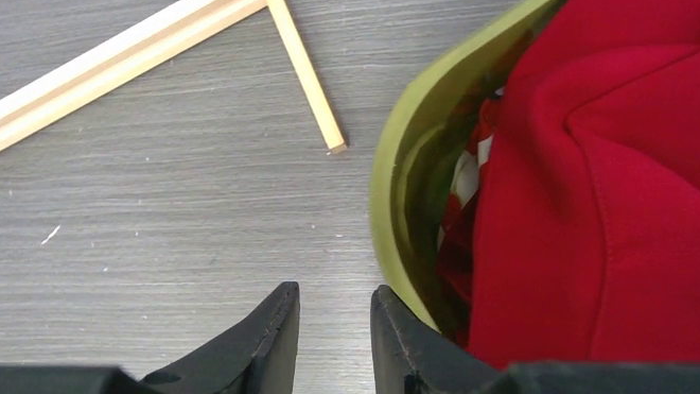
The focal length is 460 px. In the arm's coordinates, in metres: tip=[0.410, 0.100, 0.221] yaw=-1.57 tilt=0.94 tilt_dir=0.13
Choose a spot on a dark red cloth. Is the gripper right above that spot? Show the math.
Dark red cloth: at (635, 222)
Spot straight below the gripper: (383, 275)
Gap right in the picture ≈ 0.094 m
Gap up in the picture ≈ 0.023 m
Picture right, in the arm's axes = (cos(yaw), sin(yaw)) = (cos(-1.57), sin(-1.57)) = (0.001, -1.000)
Picture up, in the arm's axes = (-sin(yaw), cos(yaw)) = (1.000, 0.001)
Move = gap right × picture right + gap up × picture up = 0.094 × (0.001, -1.000) + 0.023 × (1.000, 0.001) = (0.023, -0.094) m
Goal = tip + move = (0.410, 0.100) + (0.023, -0.094) = (0.433, 0.006) m
Length of the move = √(0.023² + (-0.094)²) = 0.097 m
Lined up (within 0.02 m)? 0.097 ≥ 0.02, so no
